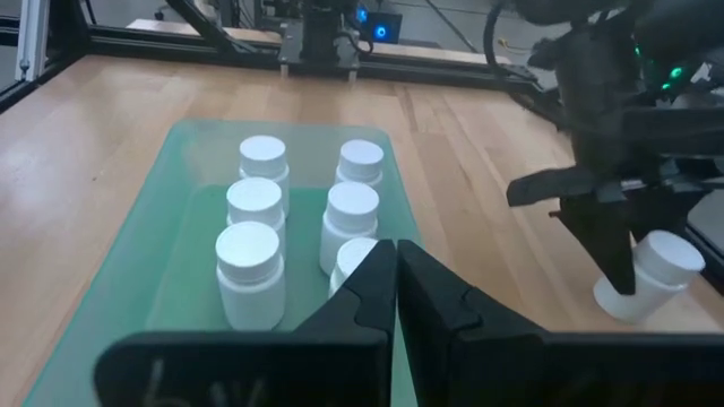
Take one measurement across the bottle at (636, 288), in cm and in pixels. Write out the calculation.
Actual size ≈ 7.7 cm
Edge pixels: (609, 314), (687, 242)
Size in the image = √((687 - 609)² + (314 - 242)²) = 106 px
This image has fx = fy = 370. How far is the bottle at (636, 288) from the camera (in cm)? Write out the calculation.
Distance from the camera = focal length × actual size / size in the image = 370 × 7.7 / 106 = 26.9 cm
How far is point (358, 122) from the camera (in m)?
0.483
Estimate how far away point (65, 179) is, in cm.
33.4
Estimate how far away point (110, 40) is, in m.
0.542
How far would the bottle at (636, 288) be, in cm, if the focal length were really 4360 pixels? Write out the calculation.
Distance from the camera = focal length × actual size / size in the image = 4360 × 7.7 / 106 = 316.7 cm
